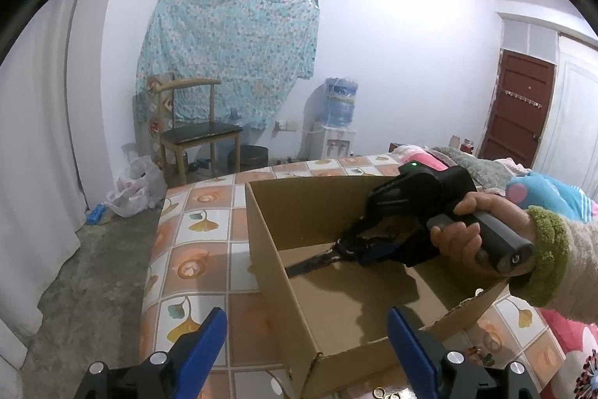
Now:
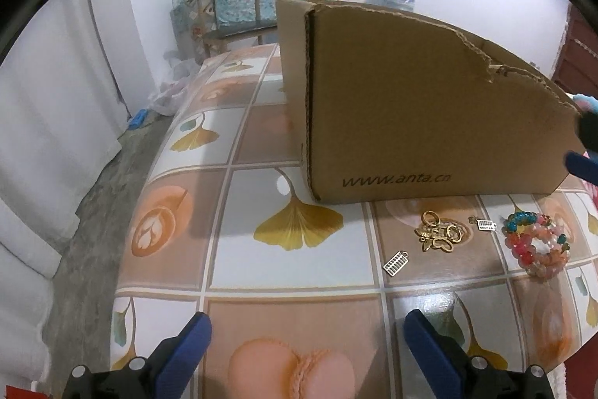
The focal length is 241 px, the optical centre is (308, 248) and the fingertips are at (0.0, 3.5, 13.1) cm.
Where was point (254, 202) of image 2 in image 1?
out of view
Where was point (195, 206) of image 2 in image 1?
out of view
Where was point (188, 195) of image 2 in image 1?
[205, 395]
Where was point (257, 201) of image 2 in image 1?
out of view
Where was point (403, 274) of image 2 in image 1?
out of view
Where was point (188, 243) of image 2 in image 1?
out of view
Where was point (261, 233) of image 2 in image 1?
out of view
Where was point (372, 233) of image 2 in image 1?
out of view
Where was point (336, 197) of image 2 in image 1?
[316, 395]
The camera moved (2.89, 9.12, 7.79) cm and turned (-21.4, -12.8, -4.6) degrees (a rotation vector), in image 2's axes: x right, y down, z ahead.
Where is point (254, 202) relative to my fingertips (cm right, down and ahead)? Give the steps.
Match in image 1: out of view, so can't triangulate
Depth by eye ≈ 15.3 cm
Right of the camera = (x - centre x) × depth / focal length = (254 - 308) × 15.3 / 241 = -3.4 cm
Down from the camera = (y - centre y) × depth / focal length = (202 - 248) × 15.3 / 241 = -2.9 cm
Offset = (right, down, depth) - fingertips = (-3.4, -2.9, 15.3) - (0.0, 3.5, 13.1) = (-3.4, -6.4, 2.2) cm
Is that point where the fingertips would close? no
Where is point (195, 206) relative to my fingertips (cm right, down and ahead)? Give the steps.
Match in image 1: out of view, so can't triangulate
Depth by eye ≈ 15.2 cm
Right of the camera ≈ -7.9 cm
Down from the camera ≈ -2.9 cm
Offset = (right, down, depth) - fingertips = (-7.9, -2.9, 15.2) - (0.0, 3.5, 13.1) = (-7.9, -6.4, 2.1) cm
Is that point where the fingertips would close? no
